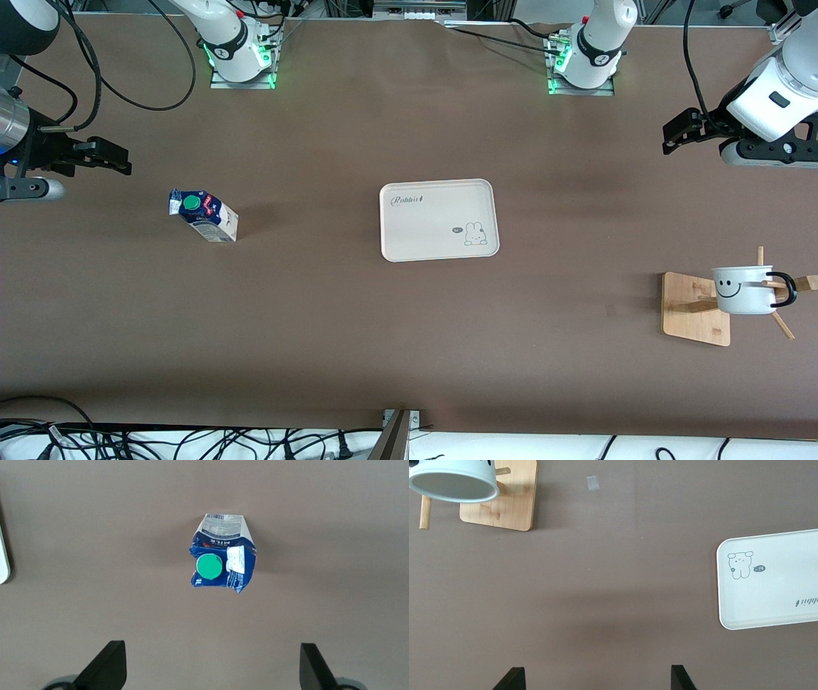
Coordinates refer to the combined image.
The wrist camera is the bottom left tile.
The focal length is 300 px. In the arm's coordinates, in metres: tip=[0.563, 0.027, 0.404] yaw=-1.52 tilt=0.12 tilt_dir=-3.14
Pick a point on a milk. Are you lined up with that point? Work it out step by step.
Milk: pixel (221, 560)
Going straight down, the gripper lands at: (226, 549)
Offset right in the picture: about -0.006 m
Offset up in the picture: about -0.015 m
Picture right, in the arm's axes = (cos(yaw), sin(yaw)) = (cos(-1.52), sin(-1.52)) = (0.051, -0.999)
Picture up, in the arm's axes = (-sin(yaw), cos(yaw)) = (0.999, 0.051)
Move = offset right * picture right + offset up * picture up = -0.006 * (0.051, -0.999) + (-0.015) * (0.999, 0.051) = (-0.015, 0.005) m
New position = tip + move = (0.563, 0.027) + (-0.015, 0.005) = (0.548, 0.032) m
Distance to move = sqrt((-0.015)^2 + 0.005^2) = 0.016 m
Lined up (within 0.02 m)? 0.016 < 0.02, so yes
